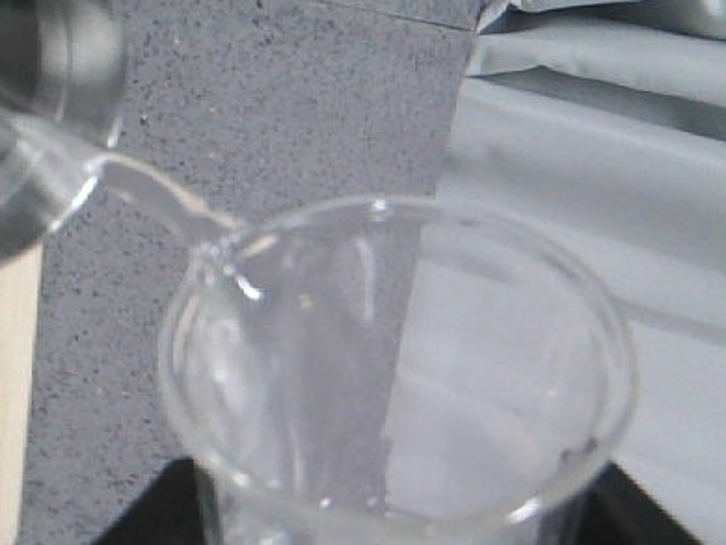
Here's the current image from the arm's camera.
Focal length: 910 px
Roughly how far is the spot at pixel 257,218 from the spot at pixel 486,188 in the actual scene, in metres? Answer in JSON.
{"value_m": 0.214}
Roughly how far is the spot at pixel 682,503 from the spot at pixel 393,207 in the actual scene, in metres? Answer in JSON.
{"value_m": 0.478}
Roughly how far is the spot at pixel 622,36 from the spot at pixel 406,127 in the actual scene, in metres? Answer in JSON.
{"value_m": 0.132}
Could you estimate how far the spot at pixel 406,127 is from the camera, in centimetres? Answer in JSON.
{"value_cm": 53.0}
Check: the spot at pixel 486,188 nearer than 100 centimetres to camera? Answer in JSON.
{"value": true}
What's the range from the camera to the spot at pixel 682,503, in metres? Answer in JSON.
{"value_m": 0.549}
